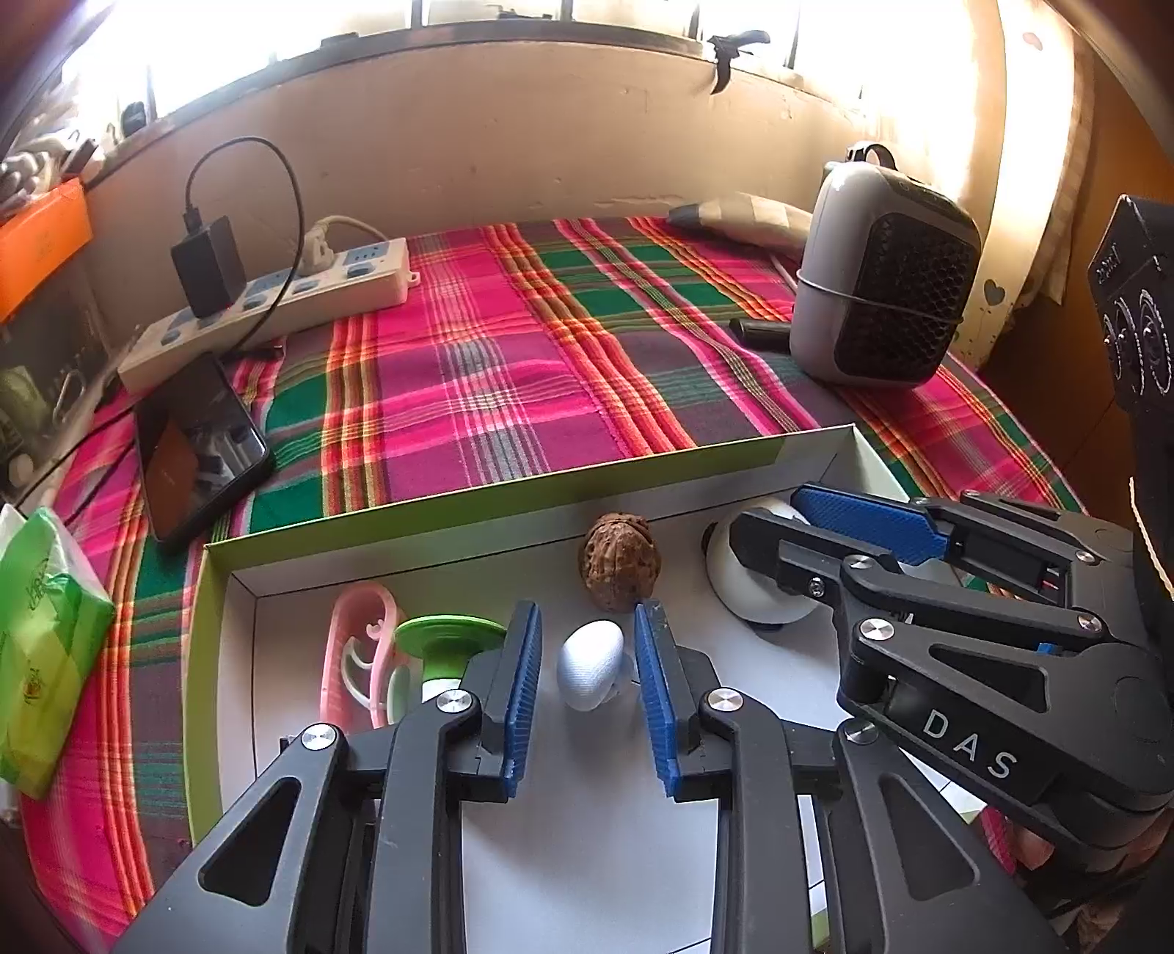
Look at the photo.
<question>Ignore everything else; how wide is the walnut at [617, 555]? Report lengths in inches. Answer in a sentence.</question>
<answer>The span of the walnut at [617, 555] from edge to edge is 0.9 inches.</answer>
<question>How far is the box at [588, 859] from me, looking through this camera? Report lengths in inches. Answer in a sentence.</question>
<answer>The range from the camera to the box at [588, 859] is 3.7 inches.</answer>
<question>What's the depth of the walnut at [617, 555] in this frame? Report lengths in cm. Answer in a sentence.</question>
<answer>The depth of the walnut at [617, 555] is 12.3 centimeters.</answer>
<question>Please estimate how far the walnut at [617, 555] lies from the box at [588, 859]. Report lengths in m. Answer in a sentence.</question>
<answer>A straight line from the walnut at [617, 555] to the box at [588, 859] would be 0.088 meters long.</answer>
